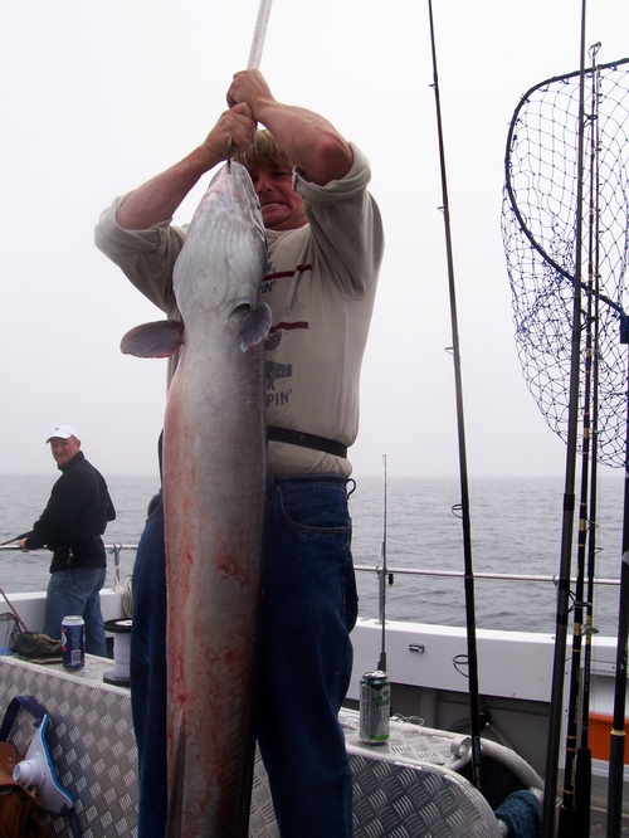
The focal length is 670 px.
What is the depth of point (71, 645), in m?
3.591
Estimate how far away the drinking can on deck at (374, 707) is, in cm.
250.4
